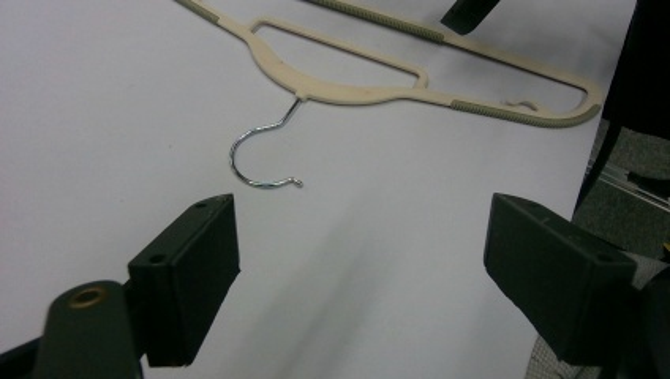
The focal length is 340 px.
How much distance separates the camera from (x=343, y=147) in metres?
0.224

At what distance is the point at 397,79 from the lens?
26.6cm

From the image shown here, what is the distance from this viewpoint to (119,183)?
0.633ft

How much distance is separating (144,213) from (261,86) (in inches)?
4.70

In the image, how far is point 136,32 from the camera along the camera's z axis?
268 mm

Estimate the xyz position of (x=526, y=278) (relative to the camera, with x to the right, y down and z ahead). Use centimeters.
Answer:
(4.6, 2.1, 8.2)

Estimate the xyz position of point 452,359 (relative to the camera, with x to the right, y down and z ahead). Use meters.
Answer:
(0.055, 0.080, 0.161)

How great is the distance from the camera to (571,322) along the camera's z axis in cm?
6.8

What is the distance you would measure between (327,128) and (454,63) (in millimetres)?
133

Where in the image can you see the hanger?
[356, 87]

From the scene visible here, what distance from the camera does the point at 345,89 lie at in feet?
0.824

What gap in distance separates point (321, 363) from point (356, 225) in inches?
2.89

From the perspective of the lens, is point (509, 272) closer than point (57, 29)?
Yes

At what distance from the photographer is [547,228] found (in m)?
0.077

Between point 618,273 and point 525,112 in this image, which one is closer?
point 618,273

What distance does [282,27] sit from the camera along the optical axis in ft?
0.942

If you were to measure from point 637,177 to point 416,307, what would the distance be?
124.6 centimetres

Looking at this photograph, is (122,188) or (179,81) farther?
(179,81)
